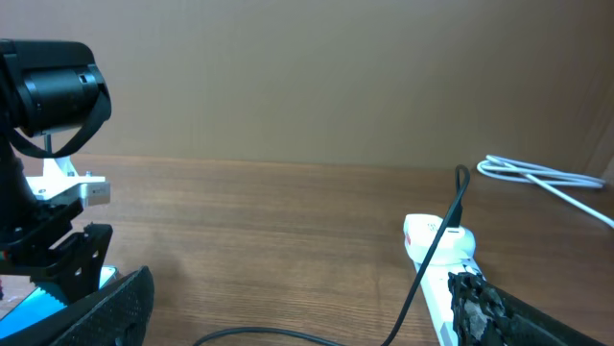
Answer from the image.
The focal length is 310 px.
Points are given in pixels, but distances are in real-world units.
<question>Next, the distance between pixel column 365, row 259 and pixel column 200, row 101. Roughly is fine.</question>
<answer>0.44 m</answer>
<question>From the camera, how far is pixel column 609, row 216? Roughly is fine.</question>
<answer>0.49 m</answer>
<question>How far is pixel column 609, row 216 away from pixel column 283, row 251? Roughly is fine.</question>
<answer>0.52 m</answer>
<question>Which is at a greater distance from the camera, pixel column 283, row 251 or pixel column 91, row 93?</question>
<answer>pixel column 283, row 251</answer>
<question>Is the camera closer to pixel column 365, row 259 than to pixel column 74, row 317? (yes/no)</question>
<answer>no</answer>
